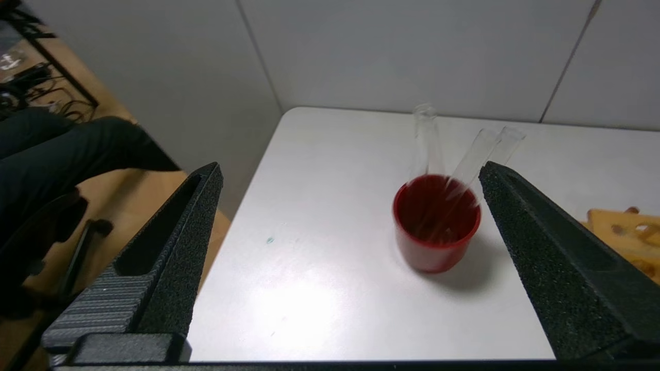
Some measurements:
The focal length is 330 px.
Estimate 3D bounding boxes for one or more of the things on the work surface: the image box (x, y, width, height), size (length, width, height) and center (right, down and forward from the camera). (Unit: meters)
red plastic cup: [393, 175, 88, 98], [0.082, 0.080, 0.091], [0.110, 0.048, 0.360] m

